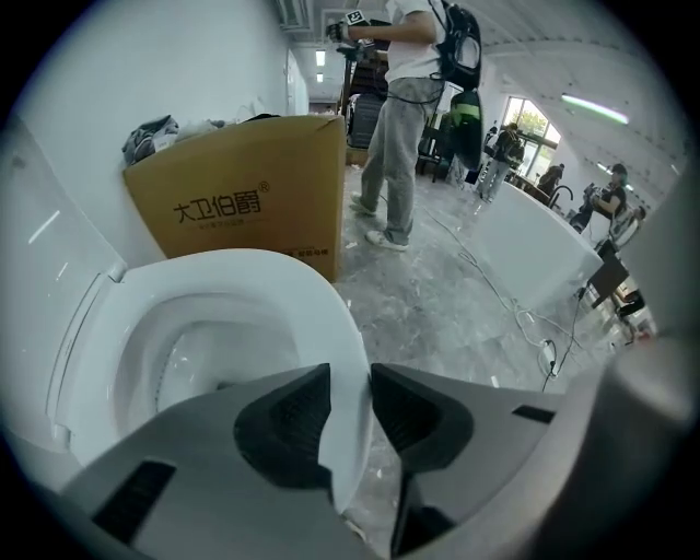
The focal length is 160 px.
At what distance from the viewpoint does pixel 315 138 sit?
35.7cm

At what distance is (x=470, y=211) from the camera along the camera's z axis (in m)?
1.853

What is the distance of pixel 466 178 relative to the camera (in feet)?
8.245

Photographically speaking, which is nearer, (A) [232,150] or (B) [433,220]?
(A) [232,150]

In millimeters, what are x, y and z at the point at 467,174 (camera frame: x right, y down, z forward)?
(2240, -2051, 2445)

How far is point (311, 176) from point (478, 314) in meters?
1.029

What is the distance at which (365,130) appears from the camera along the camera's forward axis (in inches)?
92.74

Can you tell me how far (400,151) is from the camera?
71.5cm

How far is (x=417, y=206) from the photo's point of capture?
164.7 cm

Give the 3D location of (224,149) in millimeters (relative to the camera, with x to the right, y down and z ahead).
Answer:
(-351, -369, 319)

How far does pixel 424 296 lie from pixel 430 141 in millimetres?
3402

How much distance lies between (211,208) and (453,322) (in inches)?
44.32

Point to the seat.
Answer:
[318,296]

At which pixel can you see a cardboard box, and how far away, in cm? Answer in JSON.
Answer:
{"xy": [253, 198], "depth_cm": 44.8}

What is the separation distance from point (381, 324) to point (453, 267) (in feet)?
2.301

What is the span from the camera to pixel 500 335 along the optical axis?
69.9 centimetres

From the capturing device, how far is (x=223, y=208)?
1.463ft

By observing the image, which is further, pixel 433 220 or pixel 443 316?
pixel 433 220

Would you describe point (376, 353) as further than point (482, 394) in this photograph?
Yes
